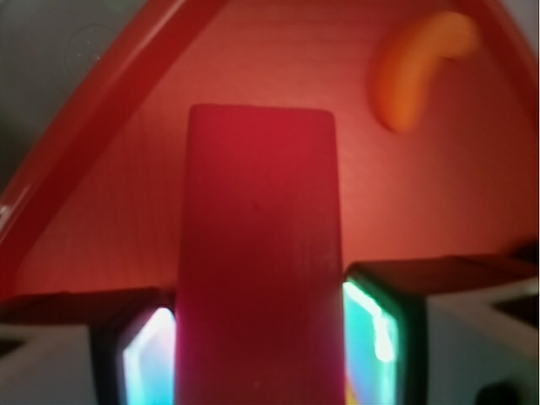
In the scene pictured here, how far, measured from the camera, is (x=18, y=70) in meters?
0.121

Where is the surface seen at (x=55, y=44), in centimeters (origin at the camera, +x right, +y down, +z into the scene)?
(-9.5, -7.6, 12.0)

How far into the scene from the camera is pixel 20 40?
118mm

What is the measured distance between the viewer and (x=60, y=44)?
0.395ft

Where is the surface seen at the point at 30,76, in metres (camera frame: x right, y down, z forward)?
(-0.108, -0.062, 0.122)

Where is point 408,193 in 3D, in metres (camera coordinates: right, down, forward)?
(0.082, -0.007, 0.147)

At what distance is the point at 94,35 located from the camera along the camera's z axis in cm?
12.1

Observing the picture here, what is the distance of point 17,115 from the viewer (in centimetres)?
12.4

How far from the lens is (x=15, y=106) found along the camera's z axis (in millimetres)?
124

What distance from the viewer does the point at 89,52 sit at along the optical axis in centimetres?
12.2

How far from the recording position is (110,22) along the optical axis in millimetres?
120

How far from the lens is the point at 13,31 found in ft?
0.381
